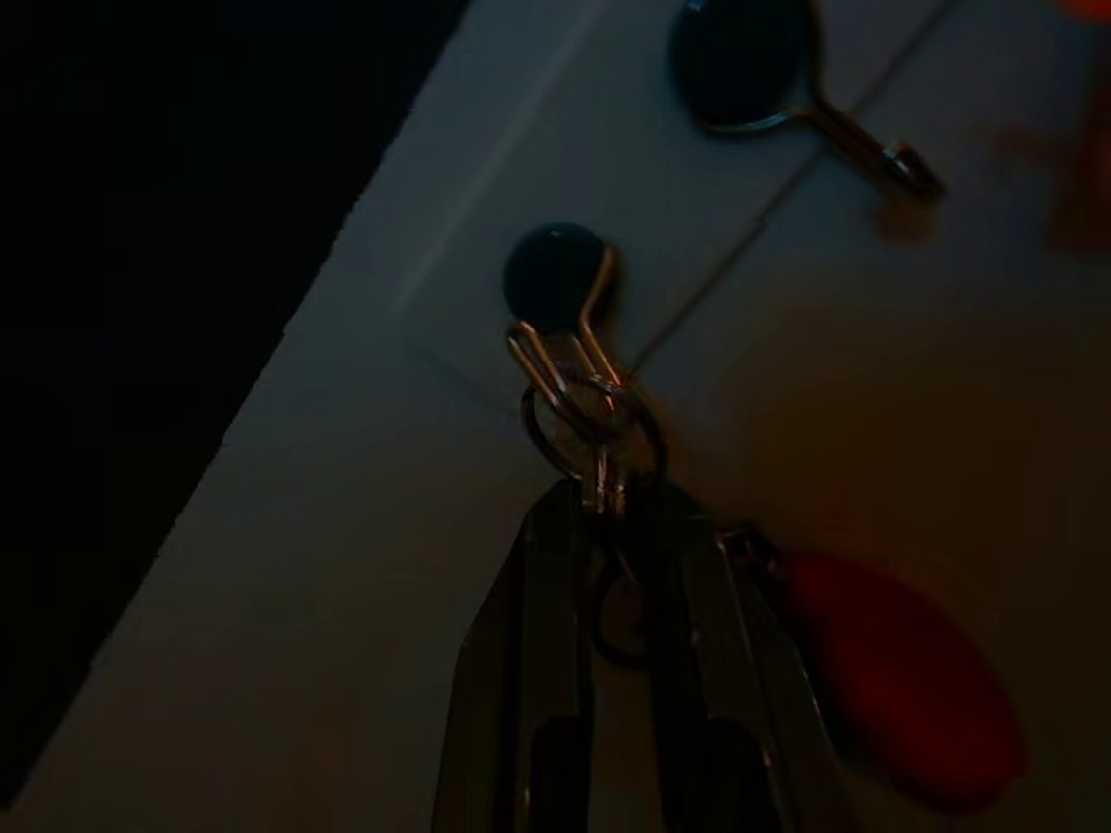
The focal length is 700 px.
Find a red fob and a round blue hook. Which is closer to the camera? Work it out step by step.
Red fob: pixel (894, 674), depth ~ 8.7 cm
Round blue hook: pixel (559, 280), depth ~ 11.0 cm
Depths: 8.7 < 11.0
Answer: red fob
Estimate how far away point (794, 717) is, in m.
0.066
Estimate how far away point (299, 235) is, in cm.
12.2
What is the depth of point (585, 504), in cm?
9.7
